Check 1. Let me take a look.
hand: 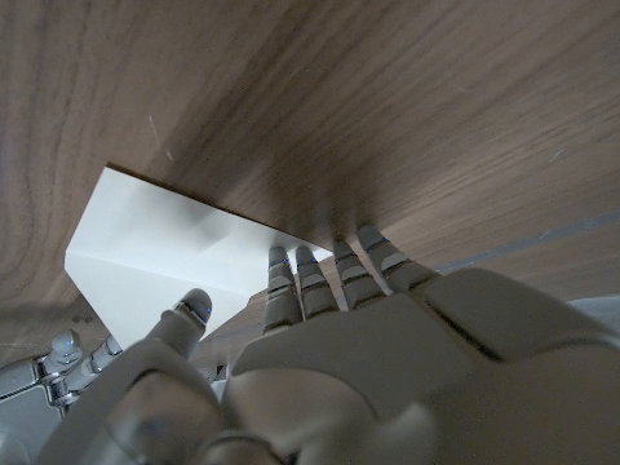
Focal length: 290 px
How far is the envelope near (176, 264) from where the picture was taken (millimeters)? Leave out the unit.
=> 205
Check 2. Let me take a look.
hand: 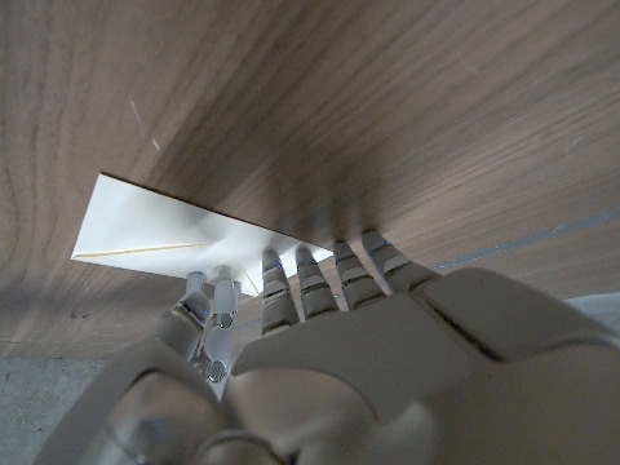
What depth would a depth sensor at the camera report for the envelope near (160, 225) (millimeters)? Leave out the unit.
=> 161
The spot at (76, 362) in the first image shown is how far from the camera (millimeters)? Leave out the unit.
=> 226
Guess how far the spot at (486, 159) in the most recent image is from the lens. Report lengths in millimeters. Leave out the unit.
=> 145
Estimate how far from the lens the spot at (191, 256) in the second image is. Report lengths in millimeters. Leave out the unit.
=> 202
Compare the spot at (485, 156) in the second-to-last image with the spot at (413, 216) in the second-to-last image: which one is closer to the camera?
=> spot at (485, 156) in the second-to-last image
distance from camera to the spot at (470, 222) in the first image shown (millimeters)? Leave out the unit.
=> 201
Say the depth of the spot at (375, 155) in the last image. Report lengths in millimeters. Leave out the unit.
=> 134
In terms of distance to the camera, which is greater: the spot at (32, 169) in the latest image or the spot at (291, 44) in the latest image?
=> spot at (32, 169) in the latest image
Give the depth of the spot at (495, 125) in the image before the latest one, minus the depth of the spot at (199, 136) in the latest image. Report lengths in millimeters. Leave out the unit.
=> 21
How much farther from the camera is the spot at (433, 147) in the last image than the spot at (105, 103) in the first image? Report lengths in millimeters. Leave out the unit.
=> 38
